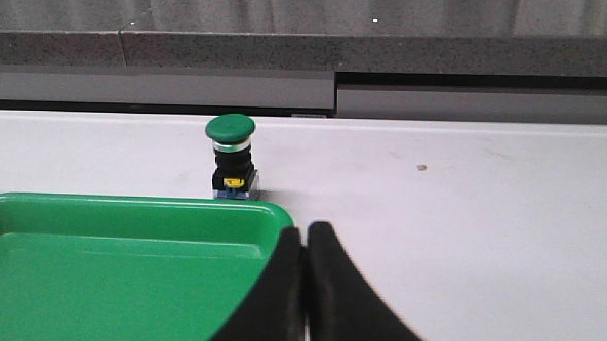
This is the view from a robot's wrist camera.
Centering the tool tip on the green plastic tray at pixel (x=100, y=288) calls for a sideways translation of 139 millimeters left.
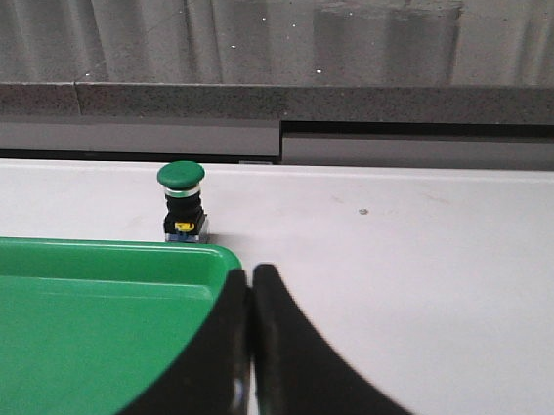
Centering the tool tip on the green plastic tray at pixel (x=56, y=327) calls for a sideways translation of 140 millimeters left.
